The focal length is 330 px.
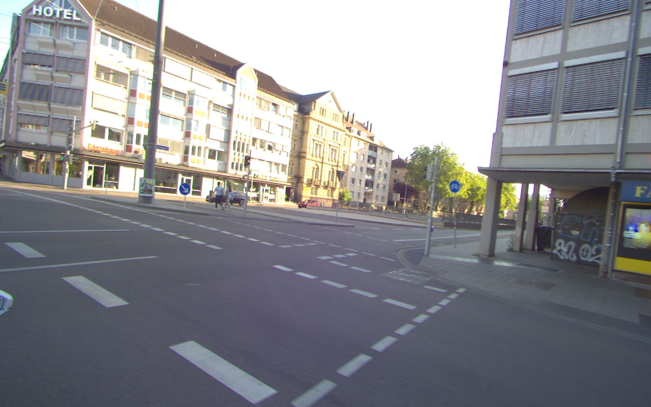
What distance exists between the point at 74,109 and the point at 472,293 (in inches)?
1595

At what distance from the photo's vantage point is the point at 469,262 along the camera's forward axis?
37.6 ft

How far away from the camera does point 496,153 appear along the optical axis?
41.7ft

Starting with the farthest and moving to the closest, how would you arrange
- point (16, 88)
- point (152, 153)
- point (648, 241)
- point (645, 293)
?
1. point (16, 88)
2. point (152, 153)
3. point (648, 241)
4. point (645, 293)

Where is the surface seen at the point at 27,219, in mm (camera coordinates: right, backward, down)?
(-8594, -9604, 202)

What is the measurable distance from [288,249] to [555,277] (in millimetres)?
7983

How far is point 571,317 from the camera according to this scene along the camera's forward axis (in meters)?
6.22

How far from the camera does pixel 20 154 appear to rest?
34376 millimetres

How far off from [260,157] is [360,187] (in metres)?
32.2

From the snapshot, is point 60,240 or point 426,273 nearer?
point 60,240

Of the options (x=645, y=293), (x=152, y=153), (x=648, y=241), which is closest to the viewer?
(x=645, y=293)

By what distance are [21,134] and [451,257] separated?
42.4 meters

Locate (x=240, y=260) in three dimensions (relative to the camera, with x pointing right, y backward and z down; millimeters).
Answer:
(-1983, -7683, 1066)

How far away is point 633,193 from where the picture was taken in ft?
29.3

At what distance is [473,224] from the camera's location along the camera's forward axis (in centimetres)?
4036

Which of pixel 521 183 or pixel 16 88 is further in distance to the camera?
pixel 16 88

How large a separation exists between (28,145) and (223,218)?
3095 centimetres

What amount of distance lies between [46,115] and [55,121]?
106 cm

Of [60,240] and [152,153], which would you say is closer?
[60,240]

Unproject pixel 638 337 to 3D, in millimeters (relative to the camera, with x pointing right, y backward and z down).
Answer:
(5155, -5526, 1989)

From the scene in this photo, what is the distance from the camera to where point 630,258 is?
10.1m

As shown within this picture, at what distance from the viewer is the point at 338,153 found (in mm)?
68257

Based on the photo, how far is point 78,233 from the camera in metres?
8.50
